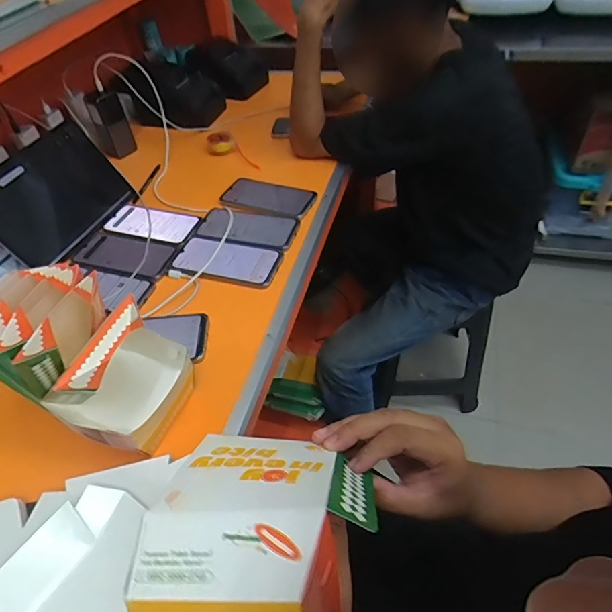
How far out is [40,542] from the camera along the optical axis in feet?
1.325

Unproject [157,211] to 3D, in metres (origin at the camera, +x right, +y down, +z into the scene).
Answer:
(-0.268, -0.170, 0.794)

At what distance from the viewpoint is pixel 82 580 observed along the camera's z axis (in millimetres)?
403

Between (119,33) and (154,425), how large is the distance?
3.740 ft

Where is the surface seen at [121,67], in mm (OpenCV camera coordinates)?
(-378, -489, 901)

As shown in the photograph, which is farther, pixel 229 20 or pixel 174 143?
pixel 229 20

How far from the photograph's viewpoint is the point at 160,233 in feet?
2.479

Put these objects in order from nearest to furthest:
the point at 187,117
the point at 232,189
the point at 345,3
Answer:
the point at 232,189, the point at 345,3, the point at 187,117

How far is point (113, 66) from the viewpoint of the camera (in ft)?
2.936

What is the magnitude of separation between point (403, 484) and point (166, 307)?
437 mm

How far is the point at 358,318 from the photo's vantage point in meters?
0.980

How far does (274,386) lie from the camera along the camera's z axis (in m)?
1.177

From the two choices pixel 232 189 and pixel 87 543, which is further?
pixel 232 189

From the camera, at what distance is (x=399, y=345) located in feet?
3.419

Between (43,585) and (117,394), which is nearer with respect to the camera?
(43,585)

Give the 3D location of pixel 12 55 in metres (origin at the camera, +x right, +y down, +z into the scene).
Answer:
(-0.400, -0.341, 0.598)

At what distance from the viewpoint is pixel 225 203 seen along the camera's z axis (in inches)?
31.55

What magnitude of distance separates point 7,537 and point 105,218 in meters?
0.544

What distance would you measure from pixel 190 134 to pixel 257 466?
2.752 ft

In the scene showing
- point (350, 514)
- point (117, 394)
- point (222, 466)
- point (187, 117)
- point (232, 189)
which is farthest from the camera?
point (187, 117)

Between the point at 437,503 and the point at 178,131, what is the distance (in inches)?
35.20

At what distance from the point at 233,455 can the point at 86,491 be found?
0.690 feet

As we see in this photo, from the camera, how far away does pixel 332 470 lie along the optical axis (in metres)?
0.305
